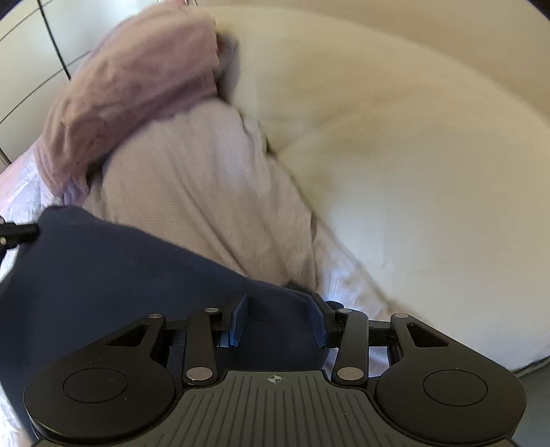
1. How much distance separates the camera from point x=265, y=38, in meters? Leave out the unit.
0.373
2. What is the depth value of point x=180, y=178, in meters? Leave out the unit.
0.398
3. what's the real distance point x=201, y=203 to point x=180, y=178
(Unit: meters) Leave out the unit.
0.066
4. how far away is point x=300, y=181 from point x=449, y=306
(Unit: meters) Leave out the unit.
0.263
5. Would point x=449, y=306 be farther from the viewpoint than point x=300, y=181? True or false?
False.
